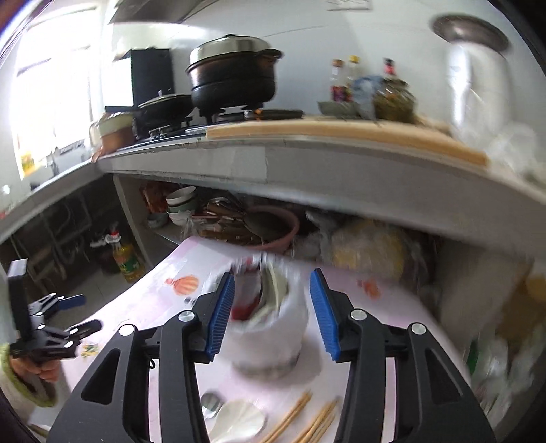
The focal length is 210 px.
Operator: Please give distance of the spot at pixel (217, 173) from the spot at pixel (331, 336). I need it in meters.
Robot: 0.336
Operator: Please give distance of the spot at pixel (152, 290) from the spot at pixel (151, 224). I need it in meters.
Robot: 0.575
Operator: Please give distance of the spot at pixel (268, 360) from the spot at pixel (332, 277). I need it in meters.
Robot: 0.270
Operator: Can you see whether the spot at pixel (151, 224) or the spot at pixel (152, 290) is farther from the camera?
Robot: spot at pixel (151, 224)
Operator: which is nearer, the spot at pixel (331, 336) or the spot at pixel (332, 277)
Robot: spot at pixel (331, 336)
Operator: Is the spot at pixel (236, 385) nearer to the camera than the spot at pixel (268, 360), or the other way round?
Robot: spot at pixel (268, 360)
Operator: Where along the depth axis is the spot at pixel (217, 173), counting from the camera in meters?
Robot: 0.357
